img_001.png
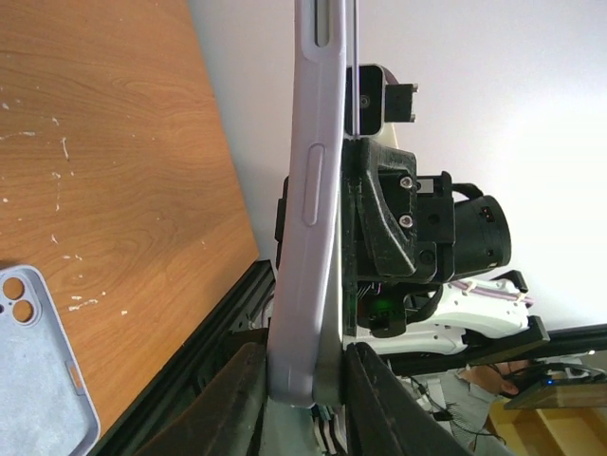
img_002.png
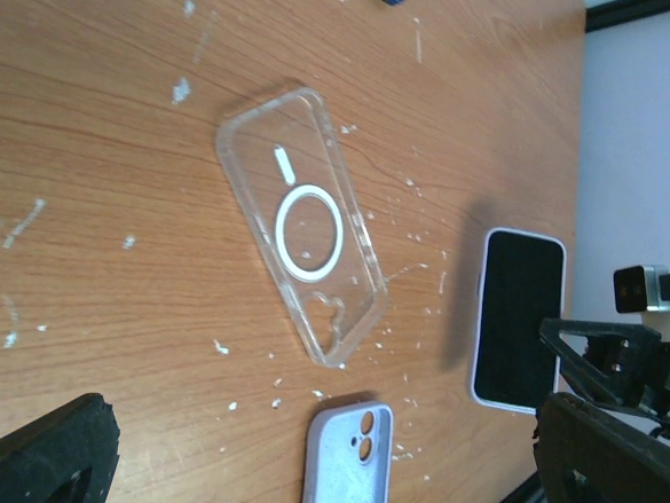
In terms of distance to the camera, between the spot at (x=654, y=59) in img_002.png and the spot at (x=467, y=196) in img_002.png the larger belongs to the spot at (x=654, y=59) in img_002.png.
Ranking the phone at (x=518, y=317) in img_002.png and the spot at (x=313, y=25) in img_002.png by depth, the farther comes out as the phone at (x=518, y=317) in img_002.png.
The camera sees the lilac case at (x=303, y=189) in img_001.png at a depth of 88 mm.
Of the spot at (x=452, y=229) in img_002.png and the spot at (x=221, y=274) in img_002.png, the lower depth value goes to the spot at (x=221, y=274) in img_002.png.
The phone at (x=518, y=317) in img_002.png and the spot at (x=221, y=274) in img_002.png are 270 mm apart.
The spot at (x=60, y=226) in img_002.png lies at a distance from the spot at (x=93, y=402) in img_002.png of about 101 mm.
